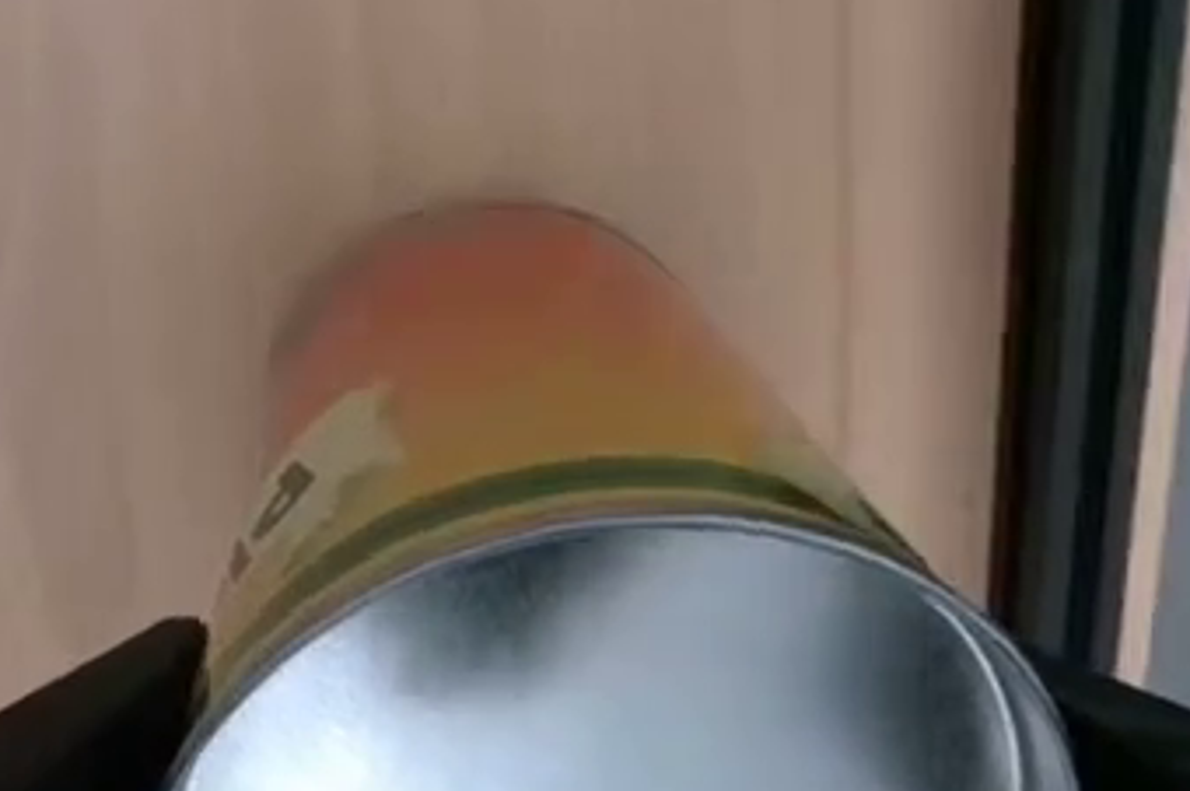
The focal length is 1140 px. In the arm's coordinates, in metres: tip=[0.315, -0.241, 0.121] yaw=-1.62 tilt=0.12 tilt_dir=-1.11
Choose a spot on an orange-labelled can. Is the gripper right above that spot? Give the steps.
Orange-labelled can: pixel (603, 687)
Spot straight below the gripper: (580, 657)
Error right in the picture: about -0.002 m
Error up in the picture: about 0.010 m, after correcting for the viewing angle (in raw pixels, the point is below the landing spot)
Picture right, in the arm's axes = (cos(yaw), sin(yaw)) = (cos(-1.62), sin(-1.62)) = (-0.049, -0.999)
Picture up, in the arm's axes = (-sin(yaw), cos(yaw)) = (0.999, -0.049)
Move = error right * picture right + error up * picture up = -0.002 * (-0.049, -0.999) + 0.010 * (0.999, -0.049) = (0.010, 0.002) m
Target = tip + move = (0.315, -0.241) + (0.010, 0.002) = (0.325, -0.239) m
Length of the move = sqrt(0.010^2 + 0.002^2) = 0.010 m
Lined up (within 0.02 m)? 0.010 < 0.02, so yes
